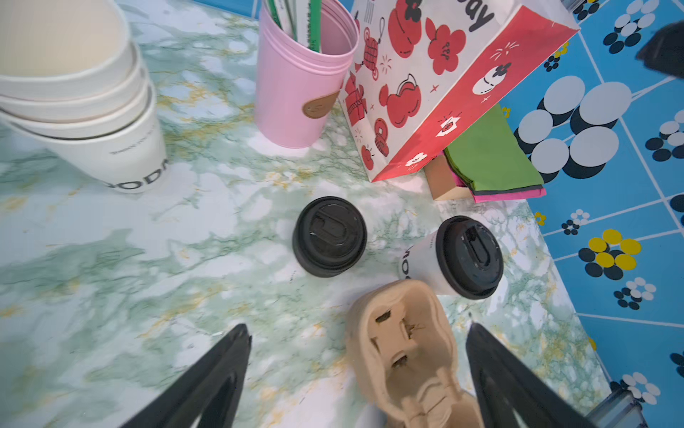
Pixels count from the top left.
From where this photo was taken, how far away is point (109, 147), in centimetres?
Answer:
18.4 centimetres.
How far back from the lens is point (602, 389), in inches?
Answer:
16.8 inches.
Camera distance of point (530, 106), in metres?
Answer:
0.616 metres.
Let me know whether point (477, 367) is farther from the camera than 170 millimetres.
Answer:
No.
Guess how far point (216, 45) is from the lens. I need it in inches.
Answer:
14.8 inches.
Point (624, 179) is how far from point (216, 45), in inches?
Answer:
30.4 inches.
